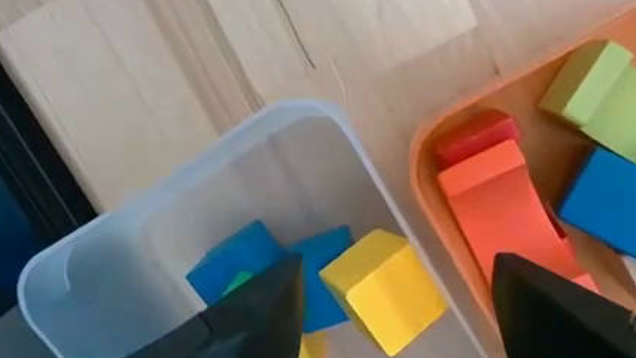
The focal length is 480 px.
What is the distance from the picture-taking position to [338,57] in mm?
203

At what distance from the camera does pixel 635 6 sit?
181 millimetres

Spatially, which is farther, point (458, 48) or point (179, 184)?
point (179, 184)

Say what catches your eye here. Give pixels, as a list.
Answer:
- clear tray (109, 261)

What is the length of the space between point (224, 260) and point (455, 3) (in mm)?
140

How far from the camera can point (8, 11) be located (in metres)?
0.218

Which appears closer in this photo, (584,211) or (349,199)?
(584,211)

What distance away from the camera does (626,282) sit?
0.192 metres

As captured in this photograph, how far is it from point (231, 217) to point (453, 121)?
0.352 ft

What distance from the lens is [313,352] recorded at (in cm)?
20.5

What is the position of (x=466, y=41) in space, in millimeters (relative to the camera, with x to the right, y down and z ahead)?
(61, -56, 194)

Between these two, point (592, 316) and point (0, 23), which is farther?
point (0, 23)

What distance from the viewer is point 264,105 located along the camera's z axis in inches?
8.38

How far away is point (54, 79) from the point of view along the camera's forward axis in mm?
223

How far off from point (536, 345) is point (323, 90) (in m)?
0.143

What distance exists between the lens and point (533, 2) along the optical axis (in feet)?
0.614

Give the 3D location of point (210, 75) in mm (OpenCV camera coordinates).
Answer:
(-45, -44, 213)

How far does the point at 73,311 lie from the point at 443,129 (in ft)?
0.522
